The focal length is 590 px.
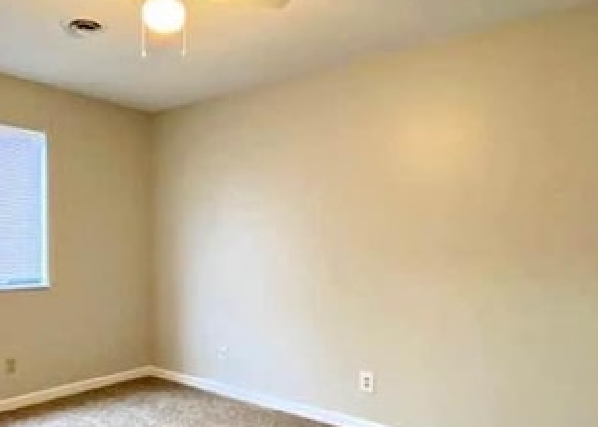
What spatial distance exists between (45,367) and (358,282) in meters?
2.32

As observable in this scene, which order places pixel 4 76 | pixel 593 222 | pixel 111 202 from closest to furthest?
pixel 593 222 < pixel 4 76 < pixel 111 202

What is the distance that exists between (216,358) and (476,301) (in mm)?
2033

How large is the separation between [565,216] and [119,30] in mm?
2450

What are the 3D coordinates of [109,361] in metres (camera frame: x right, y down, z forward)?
(-1.53, 1.20, 4.51)

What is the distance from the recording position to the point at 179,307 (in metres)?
4.74

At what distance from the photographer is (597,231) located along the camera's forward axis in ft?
10.1

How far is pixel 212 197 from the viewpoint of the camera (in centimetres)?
454

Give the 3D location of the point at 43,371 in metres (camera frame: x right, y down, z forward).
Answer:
(-1.86, 1.16, 3.99)

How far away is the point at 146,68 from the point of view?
3791 mm

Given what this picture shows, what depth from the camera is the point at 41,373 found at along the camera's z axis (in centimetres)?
398

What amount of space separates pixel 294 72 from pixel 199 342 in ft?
7.13

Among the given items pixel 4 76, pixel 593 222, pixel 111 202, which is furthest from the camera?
pixel 111 202

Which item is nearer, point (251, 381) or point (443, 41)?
point (443, 41)

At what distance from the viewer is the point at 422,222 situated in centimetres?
359

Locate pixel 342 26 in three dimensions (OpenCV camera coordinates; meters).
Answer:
(0.20, -0.97, 3.26)

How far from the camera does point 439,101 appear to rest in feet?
11.7

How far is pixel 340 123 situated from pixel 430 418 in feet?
6.14

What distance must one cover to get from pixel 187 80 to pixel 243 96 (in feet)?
1.57

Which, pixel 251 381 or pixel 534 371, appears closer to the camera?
pixel 534 371

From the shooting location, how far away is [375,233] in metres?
3.75

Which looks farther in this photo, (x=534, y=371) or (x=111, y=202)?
(x=111, y=202)

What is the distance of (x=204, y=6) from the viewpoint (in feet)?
9.53
